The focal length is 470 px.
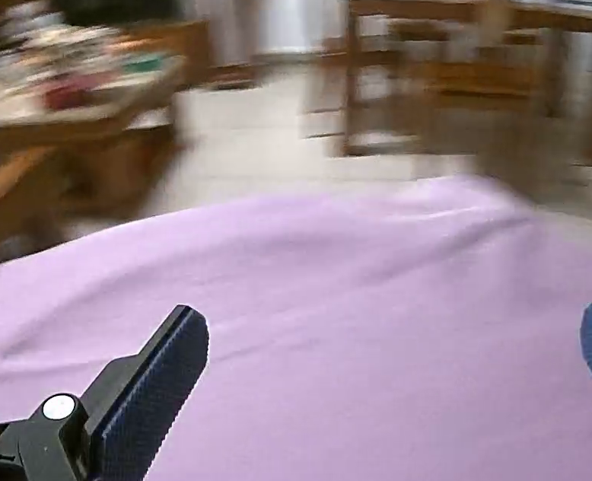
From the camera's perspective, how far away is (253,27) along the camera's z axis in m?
3.17

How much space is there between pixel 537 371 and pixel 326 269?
0.497 ft

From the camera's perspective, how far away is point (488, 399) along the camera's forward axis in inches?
8.68

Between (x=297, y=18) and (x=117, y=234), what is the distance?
3.41 metres

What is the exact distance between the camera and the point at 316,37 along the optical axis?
3.38 m

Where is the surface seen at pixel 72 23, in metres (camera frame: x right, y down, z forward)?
(-1.882, -1.615, 3.189)

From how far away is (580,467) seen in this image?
0.18 metres

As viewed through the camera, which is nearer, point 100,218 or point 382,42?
point 100,218

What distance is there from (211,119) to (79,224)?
1.22 meters

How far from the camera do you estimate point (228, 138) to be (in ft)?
8.12

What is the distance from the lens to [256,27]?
322.1cm

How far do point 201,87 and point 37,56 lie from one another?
1413 mm

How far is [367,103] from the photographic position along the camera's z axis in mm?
2762

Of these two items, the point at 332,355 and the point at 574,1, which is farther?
the point at 574,1

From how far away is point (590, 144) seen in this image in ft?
6.48

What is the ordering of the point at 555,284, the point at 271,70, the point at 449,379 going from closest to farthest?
the point at 449,379 → the point at 555,284 → the point at 271,70

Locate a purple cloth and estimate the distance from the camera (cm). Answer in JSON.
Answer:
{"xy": [359, 278], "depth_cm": 30.7}

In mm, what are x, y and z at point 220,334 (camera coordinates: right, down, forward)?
(-47, 57, 280)
